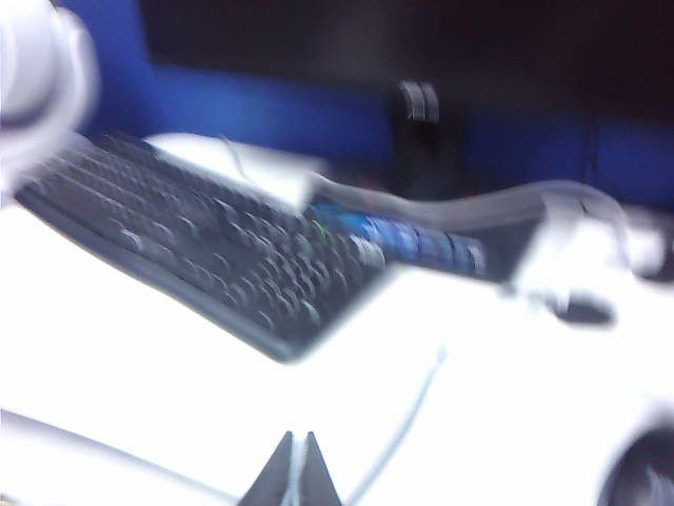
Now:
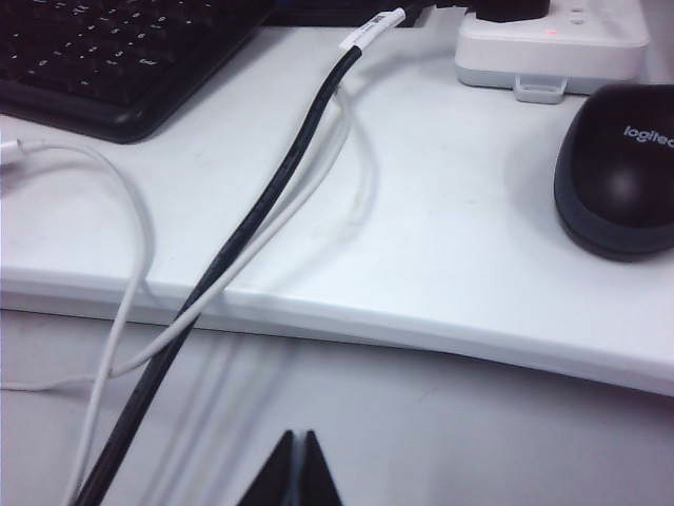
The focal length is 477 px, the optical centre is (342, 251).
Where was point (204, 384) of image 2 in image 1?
out of view
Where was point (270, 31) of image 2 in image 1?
[391, 267]
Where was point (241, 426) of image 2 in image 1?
out of view
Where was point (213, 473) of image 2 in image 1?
out of view
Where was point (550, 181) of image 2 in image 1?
[598, 479]
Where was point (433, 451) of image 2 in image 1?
out of view
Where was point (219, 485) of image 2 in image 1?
out of view
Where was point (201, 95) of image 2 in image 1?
[338, 325]
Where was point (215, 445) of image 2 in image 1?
out of view
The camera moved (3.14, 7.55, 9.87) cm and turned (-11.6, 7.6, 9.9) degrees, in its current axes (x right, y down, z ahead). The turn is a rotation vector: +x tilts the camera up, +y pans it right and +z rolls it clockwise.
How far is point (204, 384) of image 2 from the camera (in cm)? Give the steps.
Match in image 1: out of view, so can't triangulate
Depth ≈ 19.6 cm
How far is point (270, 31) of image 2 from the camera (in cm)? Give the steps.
Match in image 1: (391, 267)
Lens distortion: small
With the camera's turn undone = (391, 267) rotated by (11.6, -7.6, -9.9) degrees = (322, 167)
Shift in y = 167 − 31 = 136 px
Pixels from centre = 167 − 251 = -84 px
Depth = (focal length × move down − pixels from centre × move ahead) ÷ shift = (477 × 7.55 − (-84) × 9.87) ÷ 136 = (3601.35 − (-829.08)) ÷ 136 = 4430.43 ÷ 136 = 32.6 cm
